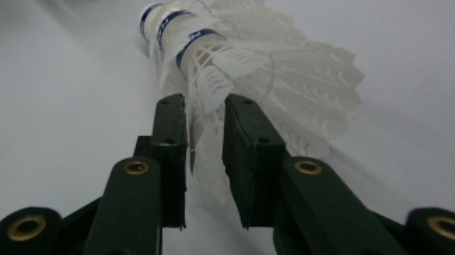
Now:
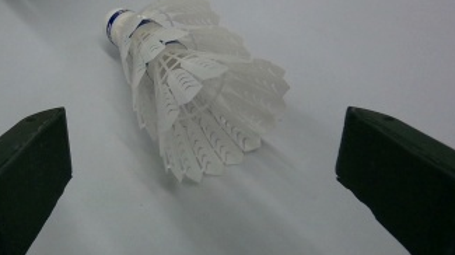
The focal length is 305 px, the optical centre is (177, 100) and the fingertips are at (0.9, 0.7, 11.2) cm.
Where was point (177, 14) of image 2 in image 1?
[214, 0]
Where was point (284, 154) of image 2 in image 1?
[363, 165]
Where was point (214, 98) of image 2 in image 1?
[265, 97]
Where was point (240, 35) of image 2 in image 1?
[289, 15]
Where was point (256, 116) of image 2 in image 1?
[321, 116]
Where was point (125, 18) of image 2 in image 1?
[156, 13]
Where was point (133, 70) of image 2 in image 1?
[160, 72]
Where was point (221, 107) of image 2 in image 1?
[274, 106]
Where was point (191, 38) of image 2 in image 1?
[232, 26]
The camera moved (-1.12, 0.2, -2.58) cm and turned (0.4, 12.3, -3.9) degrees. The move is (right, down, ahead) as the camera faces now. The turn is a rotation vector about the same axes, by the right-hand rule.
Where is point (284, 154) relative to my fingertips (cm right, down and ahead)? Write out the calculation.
Same point in image 1: (363, 165)
Lens distortion: small
Corrected for the turn = (363, 165) rotated by (-0.4, -12.3, 3.9) degrees = (278, 170)
Disparity in y = 170 − 154 = 16 px
Pixels from centre = 170 − 100 = 70 px
Depth = (focal length × move down − pixels from centre × move ahead) ÷ disparity = (305 × 0.2 − 70 × (-2.58)) ÷ 16 = (61 − (-180.6)) ÷ 16 = 241.6 ÷ 16 = 15.1 cm
Right of the camera = (x − centre x) × depth ÷ focal length = (284 − 177) × 15.1 ÷ 305 = 5.3 cm
Down from the camera = (y − centre y) × depth ÷ focal length = (154 − 100) × 15.1 ÷ 305 = 2.7 cm
Offset = (right, down, depth) − fingertips = (5.3, 2.7, 15.1) − (0.9, 0.7, 11.2) = (4.4, 2.0, 3.9) cm
If I closed now, would that point be between the fingertips? no
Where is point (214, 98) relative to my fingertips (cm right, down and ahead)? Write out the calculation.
Same point in image 1: (265, 97)
Lens distortion: small
Corrected for the turn = (265, 97) rotated by (-0.4, -12.3, 3.9) degrees = (197, 103)
Disparity in x = 197 − 214 = -17 px
Pixels from centre = 197 − 177 = 20 px
Depth = (focal length × move right − pixels from centre × move ahead) ÷ disparity = (305 × (-1.12) − 20 × (-2.58)) ÷ (-17) = (-341.6 − (-51.6)) ÷ (-17) = -290 ÷ (-17) = 17.1 cm
Right of the camera = (x − centre x) × depth ÷ focal length = (214 − 177) × 17.1 ÷ 305 = 2.1 cm
Down from the camera = (y − centre y) × depth ÷ focal length = (98 − 100) × 17.1 ÷ 305 = -0.1 cm
Offset = (right, down, depth) − fingertips = (2.1, -0.1, 17.1) − (0.9, 0.7, 11.2) = (1.2, -0.8, 5.9) cm
If I closed now, would that point be between the fingertips? no
